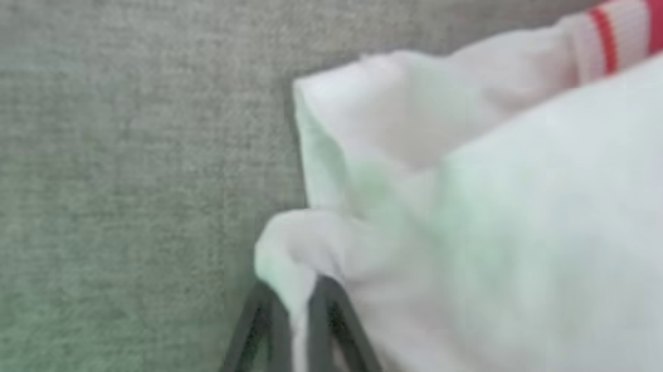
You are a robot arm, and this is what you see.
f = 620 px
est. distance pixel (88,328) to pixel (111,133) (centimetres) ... 3
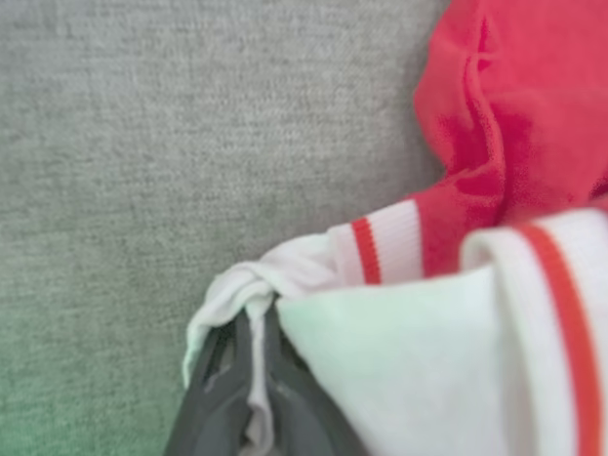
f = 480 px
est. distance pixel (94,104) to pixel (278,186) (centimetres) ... 4
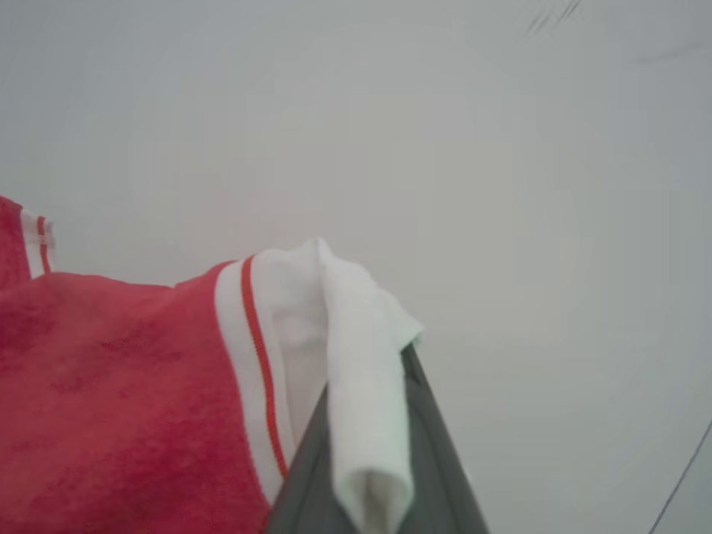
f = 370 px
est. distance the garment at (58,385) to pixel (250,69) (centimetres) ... 25
